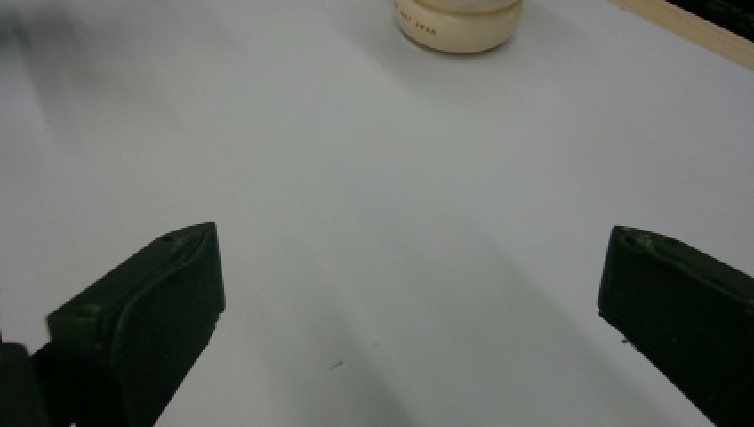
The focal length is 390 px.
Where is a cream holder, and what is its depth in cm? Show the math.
Position in the image: (457, 25)
Opposite edges: (399, 27), (514, 27)
Span in the image = 514 - 399 = 115 px
Actual span ≈ 8.9 cm
Distance from the camera = focal length · actual span / span in the image = 390 · 8.9 / 115 = 30.2 cm
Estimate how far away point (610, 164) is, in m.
0.242
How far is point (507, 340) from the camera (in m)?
0.179
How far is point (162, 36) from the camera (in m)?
0.312
